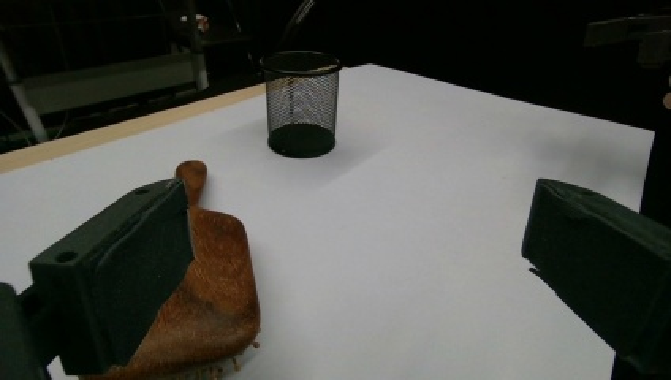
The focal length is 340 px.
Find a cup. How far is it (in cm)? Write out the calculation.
Location: (299, 72)
Opposite edges: (300, 51), (300, 157)
Size in the image = 157 - 51 = 106 px
Physical size ~ 12.5 cm
Distance from the camera = focal length * physical size / size in the image = 340 * 12.5 / 106 = 40.1 cm
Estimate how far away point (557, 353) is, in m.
0.211
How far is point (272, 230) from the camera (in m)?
0.292
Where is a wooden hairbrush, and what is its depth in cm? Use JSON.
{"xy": [206, 326], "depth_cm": 16.7}
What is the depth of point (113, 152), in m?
0.387
